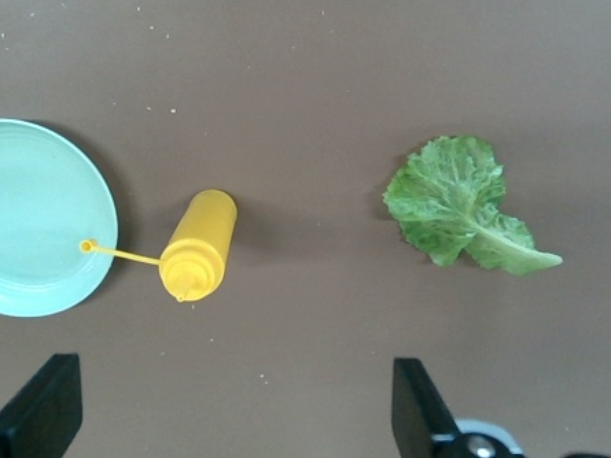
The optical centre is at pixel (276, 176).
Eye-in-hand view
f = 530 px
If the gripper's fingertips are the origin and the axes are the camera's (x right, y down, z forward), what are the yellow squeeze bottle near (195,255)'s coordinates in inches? [-1.8, -0.2, 8.2]
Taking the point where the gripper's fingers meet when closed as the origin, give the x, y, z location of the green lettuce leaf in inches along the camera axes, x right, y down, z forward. [6.6, -1.7, 13.1]
